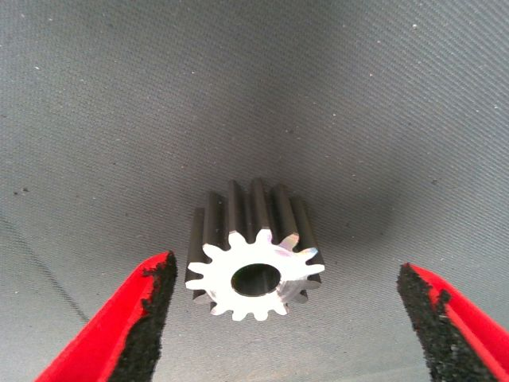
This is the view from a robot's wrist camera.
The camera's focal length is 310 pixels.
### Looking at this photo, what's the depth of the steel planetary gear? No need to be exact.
3 inches.

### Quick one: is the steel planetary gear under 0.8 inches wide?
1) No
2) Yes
1) No

